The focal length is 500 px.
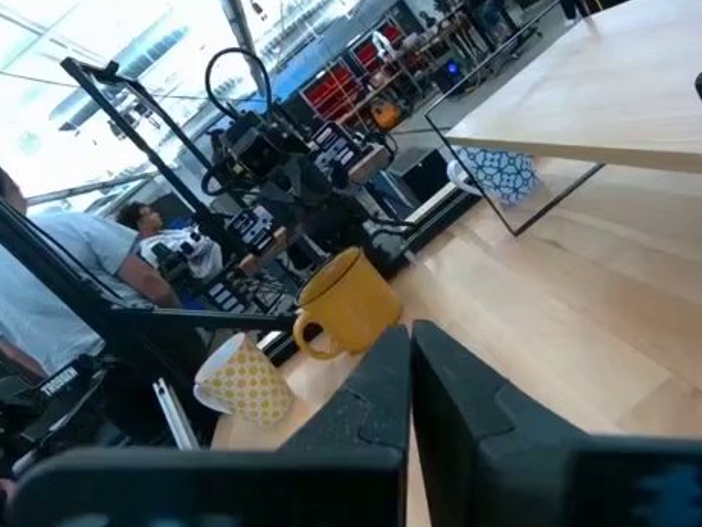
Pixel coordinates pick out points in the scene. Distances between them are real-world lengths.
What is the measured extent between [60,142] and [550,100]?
186.04 inches

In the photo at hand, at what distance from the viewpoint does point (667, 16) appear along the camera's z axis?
0.337 metres

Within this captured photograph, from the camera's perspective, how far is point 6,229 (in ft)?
2.163

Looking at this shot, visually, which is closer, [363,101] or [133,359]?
[133,359]

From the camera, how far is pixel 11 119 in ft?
13.352

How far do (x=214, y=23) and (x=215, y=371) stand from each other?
4372 millimetres

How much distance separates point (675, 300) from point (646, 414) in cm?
9.7

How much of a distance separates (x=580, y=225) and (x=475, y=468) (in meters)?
0.491

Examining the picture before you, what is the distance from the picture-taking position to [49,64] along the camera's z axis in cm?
399.2

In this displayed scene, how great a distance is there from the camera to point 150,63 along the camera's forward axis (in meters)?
4.279

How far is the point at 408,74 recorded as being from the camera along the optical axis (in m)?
4.109

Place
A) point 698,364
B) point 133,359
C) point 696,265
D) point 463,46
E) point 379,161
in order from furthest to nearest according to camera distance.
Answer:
point 463,46
point 133,359
point 379,161
point 696,265
point 698,364

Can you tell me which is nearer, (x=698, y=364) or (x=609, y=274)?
(x=698, y=364)

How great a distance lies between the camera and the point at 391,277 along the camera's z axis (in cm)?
75.8

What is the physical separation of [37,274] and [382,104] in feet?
12.499

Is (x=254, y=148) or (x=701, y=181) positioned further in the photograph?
(x=254, y=148)

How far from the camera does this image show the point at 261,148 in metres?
0.598

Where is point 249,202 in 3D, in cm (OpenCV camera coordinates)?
(-12.5, -7.6, 61.7)

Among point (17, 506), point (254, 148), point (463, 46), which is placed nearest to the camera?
point (17, 506)

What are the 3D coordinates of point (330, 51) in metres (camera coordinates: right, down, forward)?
(-0.170, -1.785, 4.146)

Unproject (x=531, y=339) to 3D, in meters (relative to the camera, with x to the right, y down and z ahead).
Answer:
(0.153, 0.064, 0.413)

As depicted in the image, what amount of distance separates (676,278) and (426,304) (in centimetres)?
29.0

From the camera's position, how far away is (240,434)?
68.3 centimetres
